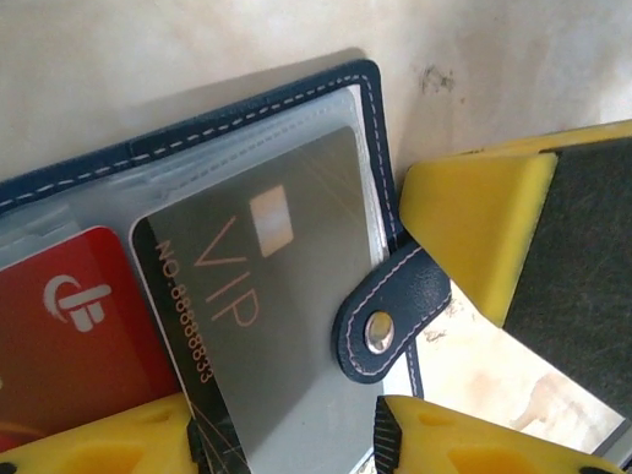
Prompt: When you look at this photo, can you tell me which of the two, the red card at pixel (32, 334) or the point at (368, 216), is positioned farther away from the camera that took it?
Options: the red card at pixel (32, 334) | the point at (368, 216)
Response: the point at (368, 216)

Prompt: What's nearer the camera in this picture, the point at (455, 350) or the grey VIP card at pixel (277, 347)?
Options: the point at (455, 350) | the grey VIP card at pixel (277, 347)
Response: the grey VIP card at pixel (277, 347)

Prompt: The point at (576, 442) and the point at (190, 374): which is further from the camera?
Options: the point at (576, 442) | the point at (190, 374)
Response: the point at (576, 442)

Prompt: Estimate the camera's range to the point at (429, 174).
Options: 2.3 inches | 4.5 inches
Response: 4.5 inches

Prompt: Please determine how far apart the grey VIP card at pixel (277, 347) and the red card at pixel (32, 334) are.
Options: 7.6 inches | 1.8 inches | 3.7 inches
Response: 1.8 inches

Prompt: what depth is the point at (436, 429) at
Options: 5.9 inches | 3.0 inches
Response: 3.0 inches

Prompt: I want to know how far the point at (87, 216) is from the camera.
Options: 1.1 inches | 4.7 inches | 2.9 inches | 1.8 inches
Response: 2.9 inches

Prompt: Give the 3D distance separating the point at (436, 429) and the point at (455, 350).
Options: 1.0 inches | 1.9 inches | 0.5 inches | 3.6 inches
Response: 3.6 inches

